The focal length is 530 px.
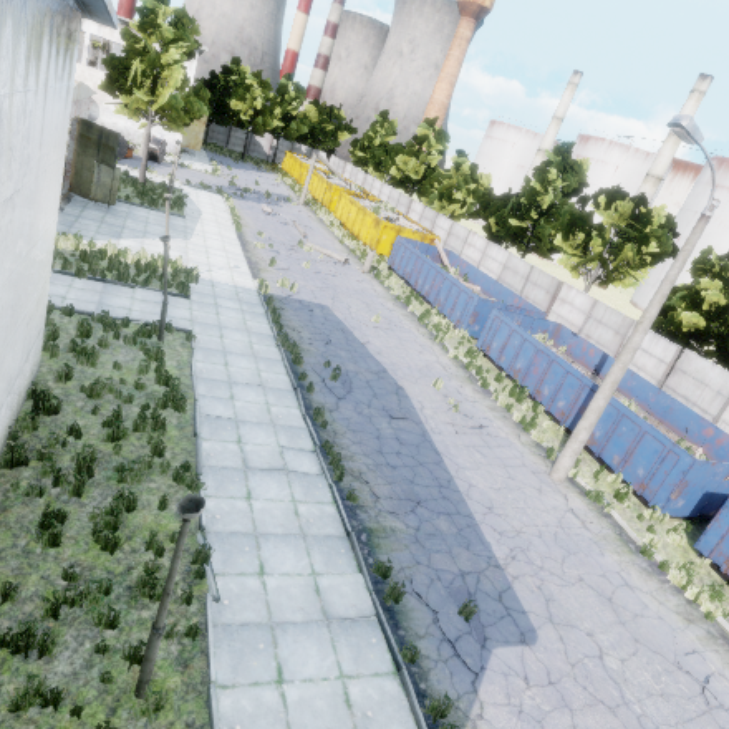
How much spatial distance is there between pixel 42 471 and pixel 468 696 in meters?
8.55

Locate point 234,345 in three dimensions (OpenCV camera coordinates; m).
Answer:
(-4.41, -0.67, 17.81)

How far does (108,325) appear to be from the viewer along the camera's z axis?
617 inches

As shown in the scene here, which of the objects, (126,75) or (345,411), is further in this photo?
(126,75)

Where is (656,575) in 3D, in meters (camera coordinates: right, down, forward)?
(7.53, 5.42, 14.13)

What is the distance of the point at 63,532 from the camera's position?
29.7 feet

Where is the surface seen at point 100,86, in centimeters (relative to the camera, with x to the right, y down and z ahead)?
(-1594, -1676, 3089)

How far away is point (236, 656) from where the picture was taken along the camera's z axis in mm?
8208

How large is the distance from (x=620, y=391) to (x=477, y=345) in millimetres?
6566

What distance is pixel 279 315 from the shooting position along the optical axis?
20.6 metres

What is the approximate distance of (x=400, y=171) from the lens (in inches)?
2144

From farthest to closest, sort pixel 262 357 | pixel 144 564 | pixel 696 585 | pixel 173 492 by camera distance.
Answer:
pixel 262 357, pixel 696 585, pixel 173 492, pixel 144 564

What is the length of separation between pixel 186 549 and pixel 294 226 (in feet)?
107

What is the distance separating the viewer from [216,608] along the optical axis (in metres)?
8.81

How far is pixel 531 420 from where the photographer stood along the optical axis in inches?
789

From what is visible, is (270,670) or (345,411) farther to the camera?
(345,411)

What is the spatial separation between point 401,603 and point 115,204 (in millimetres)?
25769

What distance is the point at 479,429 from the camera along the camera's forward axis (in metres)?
18.3

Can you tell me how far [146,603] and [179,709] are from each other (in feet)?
5.74

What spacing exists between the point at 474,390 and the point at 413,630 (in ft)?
42.1

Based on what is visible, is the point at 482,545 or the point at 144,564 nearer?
the point at 144,564

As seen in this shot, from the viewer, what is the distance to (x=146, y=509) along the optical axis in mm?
10157

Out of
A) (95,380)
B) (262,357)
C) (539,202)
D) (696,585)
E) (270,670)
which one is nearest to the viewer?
(270,670)
